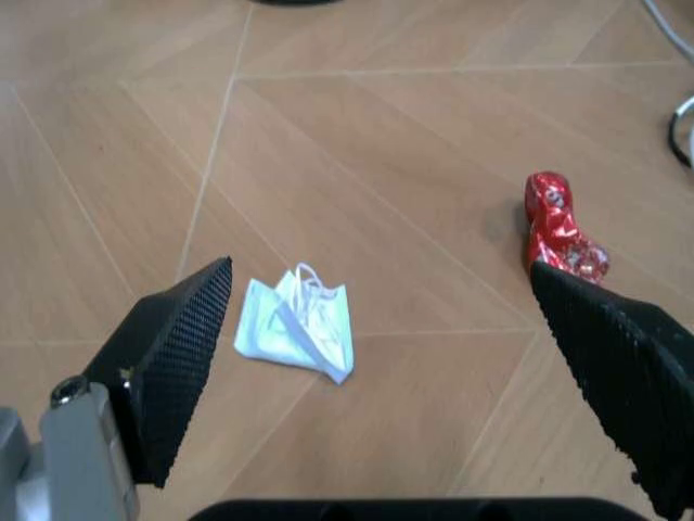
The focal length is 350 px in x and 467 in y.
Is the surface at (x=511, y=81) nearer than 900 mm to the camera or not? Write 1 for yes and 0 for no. 1
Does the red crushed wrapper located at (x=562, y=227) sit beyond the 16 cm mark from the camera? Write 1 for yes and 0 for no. 1
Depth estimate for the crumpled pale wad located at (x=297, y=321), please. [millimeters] 343 mm.
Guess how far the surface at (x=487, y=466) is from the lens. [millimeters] 316 mm.
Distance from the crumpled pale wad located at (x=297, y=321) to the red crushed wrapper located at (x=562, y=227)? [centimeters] 29.7 cm.
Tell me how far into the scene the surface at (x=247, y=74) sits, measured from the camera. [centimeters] 63.0 cm.
